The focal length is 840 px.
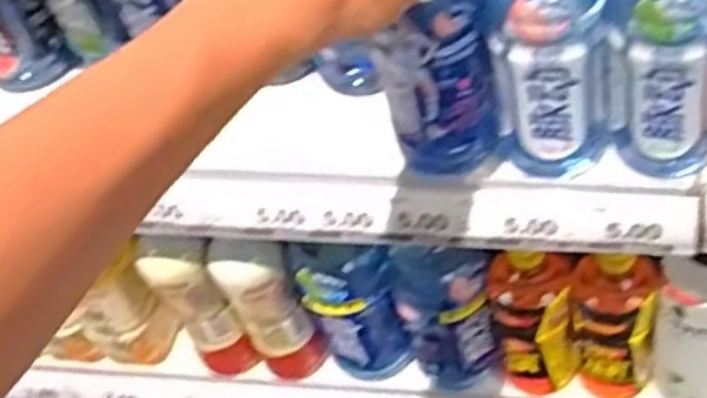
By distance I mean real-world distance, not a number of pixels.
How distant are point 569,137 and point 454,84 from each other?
0.080 meters

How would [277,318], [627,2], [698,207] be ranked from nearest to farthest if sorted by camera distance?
[627,2], [698,207], [277,318]

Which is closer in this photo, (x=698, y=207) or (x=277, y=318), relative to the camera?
(x=698, y=207)

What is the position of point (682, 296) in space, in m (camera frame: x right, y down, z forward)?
(0.261, 0.078, 0.634)

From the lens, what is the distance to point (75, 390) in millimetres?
946

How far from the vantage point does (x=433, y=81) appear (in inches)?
20.09

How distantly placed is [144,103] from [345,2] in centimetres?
10.6

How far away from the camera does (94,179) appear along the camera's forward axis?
289 mm

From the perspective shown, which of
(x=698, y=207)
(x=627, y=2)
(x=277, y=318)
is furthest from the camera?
(x=277, y=318)

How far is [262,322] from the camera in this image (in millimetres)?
791

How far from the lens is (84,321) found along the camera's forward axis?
33.63 inches

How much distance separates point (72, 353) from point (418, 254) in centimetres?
43.1

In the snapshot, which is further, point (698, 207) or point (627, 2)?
point (698, 207)

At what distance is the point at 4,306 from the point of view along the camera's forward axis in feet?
0.875

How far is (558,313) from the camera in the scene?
688mm

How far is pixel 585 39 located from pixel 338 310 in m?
0.361

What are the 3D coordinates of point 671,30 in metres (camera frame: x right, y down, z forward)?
(0.171, -0.091, 0.433)

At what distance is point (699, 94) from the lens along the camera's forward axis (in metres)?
0.471

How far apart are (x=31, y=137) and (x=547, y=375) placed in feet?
1.840

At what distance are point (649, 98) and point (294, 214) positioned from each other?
262 mm

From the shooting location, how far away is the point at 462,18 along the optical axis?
1.583 feet

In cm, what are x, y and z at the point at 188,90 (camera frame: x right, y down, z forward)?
(-5.5, -3.8, 31.2)
